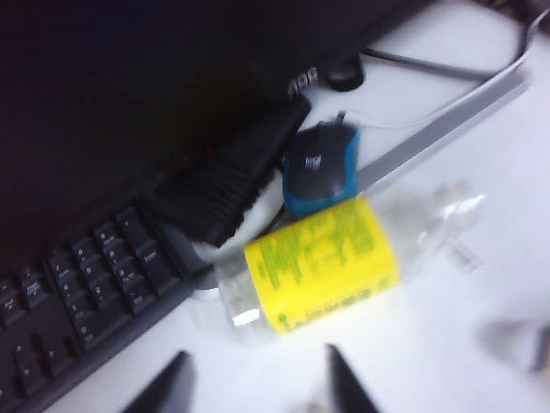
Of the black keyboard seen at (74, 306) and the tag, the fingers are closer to the tag.
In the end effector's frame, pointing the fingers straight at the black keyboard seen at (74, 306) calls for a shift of 14.7 cm left and 13.1 cm down.
